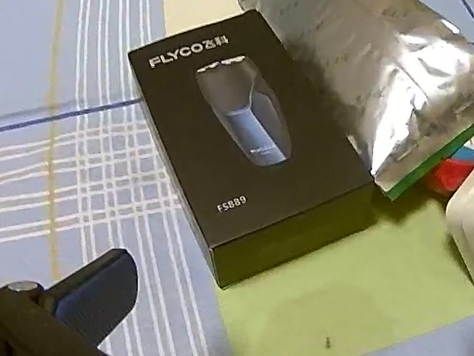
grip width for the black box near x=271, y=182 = 79 millimetres
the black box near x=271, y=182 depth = 231 millimetres
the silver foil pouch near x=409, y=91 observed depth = 259 millimetres
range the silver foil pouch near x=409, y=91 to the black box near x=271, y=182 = 81 millimetres
